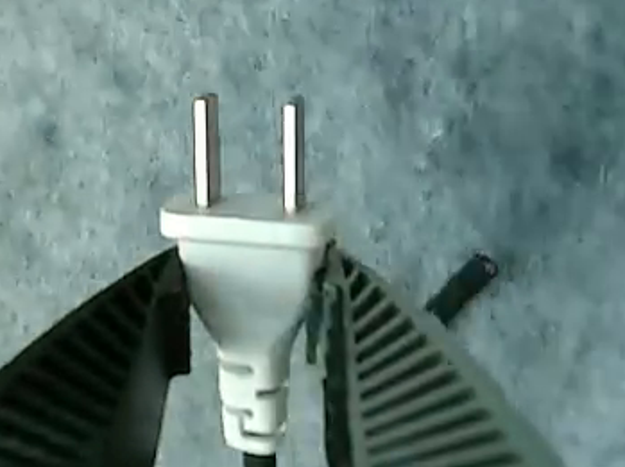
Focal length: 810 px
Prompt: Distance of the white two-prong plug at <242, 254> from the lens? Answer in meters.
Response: 0.120 meters.

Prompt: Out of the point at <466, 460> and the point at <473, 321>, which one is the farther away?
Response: The point at <473, 321> is further.

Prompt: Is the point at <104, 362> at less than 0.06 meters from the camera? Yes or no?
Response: no

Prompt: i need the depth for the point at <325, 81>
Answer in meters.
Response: 0.151 meters or so.

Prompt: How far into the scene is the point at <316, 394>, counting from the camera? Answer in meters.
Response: The depth is 0.173 meters.

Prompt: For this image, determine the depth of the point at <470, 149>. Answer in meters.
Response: 0.154 meters from the camera.

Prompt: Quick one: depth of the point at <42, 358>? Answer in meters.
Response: Looks like 0.100 meters.

